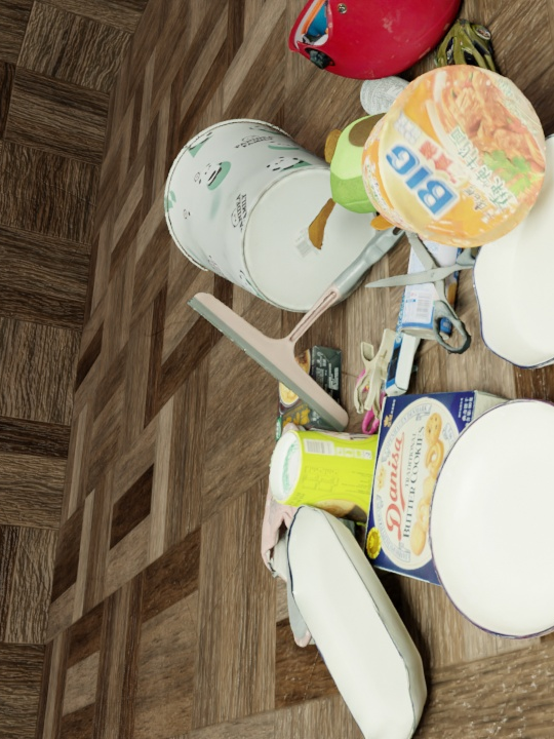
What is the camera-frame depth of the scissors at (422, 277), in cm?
95.0
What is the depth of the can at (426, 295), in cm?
99.2
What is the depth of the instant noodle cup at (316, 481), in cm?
103.9
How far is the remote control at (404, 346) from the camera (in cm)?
103.4
